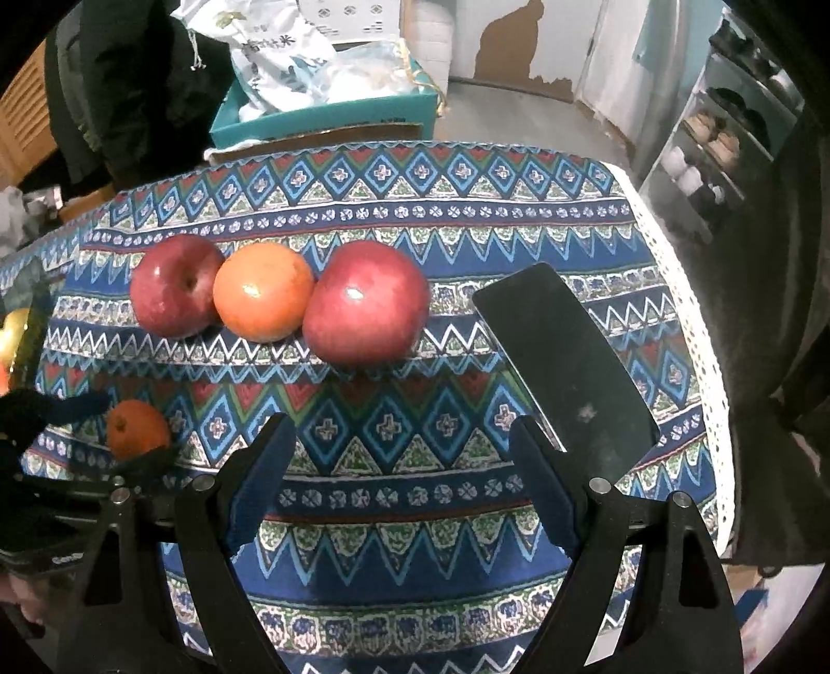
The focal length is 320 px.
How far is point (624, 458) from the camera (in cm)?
15.5
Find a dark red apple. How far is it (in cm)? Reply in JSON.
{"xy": [367, 312], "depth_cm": 14.5}
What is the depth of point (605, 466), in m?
0.155
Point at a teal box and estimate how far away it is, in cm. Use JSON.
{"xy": [419, 106], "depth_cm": 38.5}
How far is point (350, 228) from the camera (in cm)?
23.9
